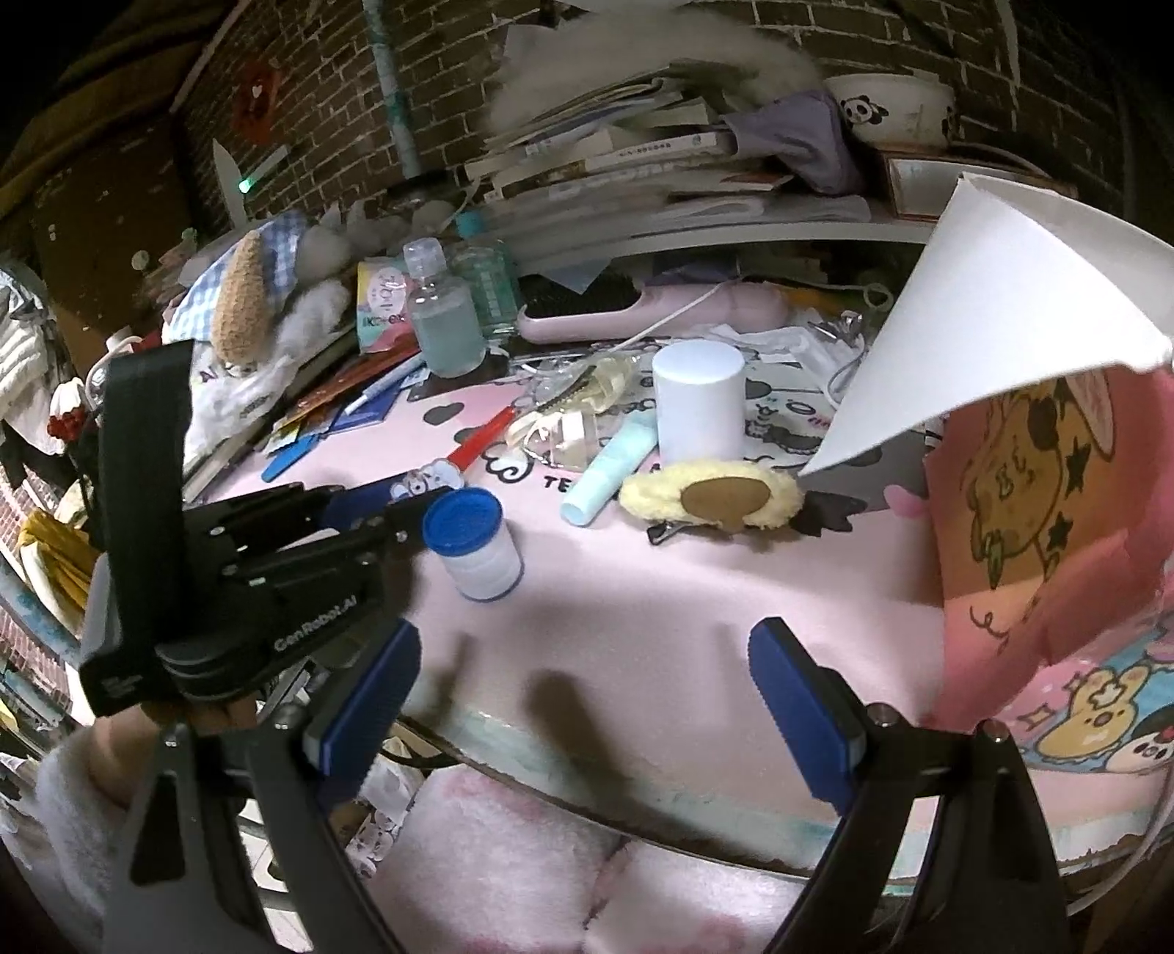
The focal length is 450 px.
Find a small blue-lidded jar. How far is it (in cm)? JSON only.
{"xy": [467, 531], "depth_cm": 15.2}
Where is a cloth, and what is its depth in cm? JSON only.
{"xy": [283, 230], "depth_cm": 28.3}
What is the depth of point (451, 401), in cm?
29.8
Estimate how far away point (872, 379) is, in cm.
8.4
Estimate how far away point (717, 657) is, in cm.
13.7
